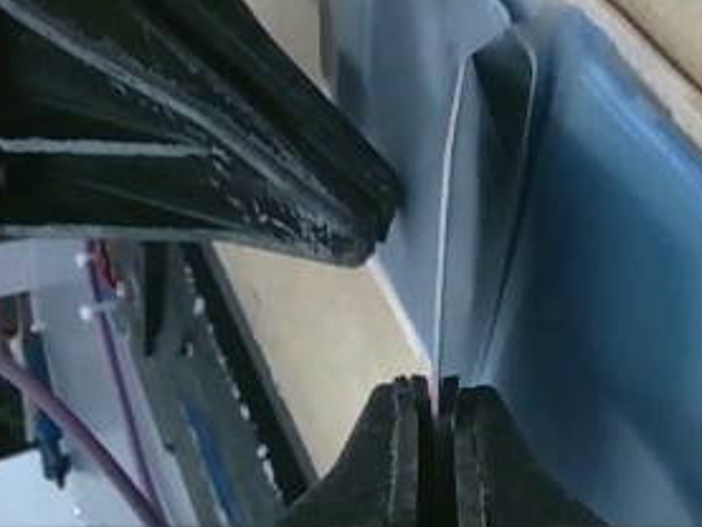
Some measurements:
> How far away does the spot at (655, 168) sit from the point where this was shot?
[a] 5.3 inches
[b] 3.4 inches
a
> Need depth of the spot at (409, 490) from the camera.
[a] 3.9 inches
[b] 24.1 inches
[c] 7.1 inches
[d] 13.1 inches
a
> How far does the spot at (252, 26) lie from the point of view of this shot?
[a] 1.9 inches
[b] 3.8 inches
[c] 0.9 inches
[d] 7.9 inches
d
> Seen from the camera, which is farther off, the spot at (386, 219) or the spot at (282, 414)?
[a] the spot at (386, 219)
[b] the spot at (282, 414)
b
